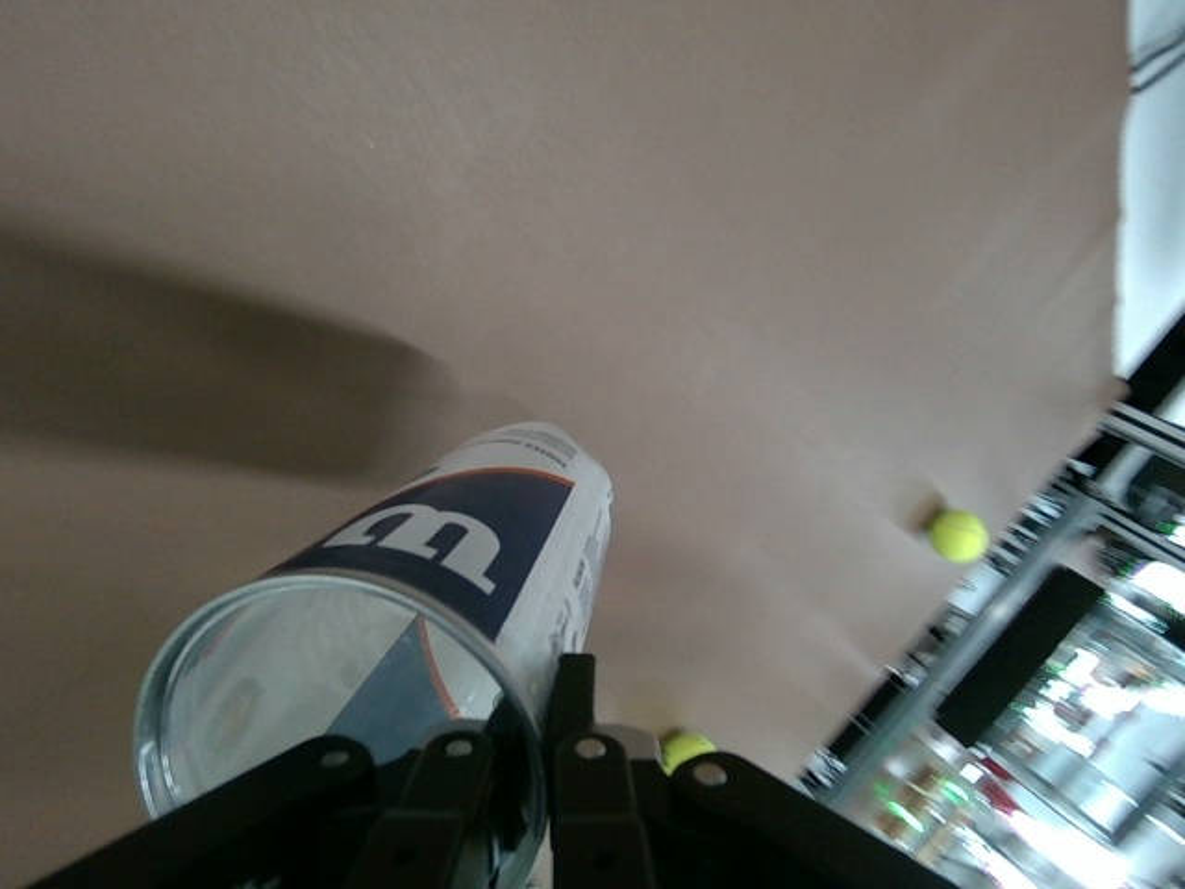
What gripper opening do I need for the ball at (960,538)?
Approx. 0.073 m.
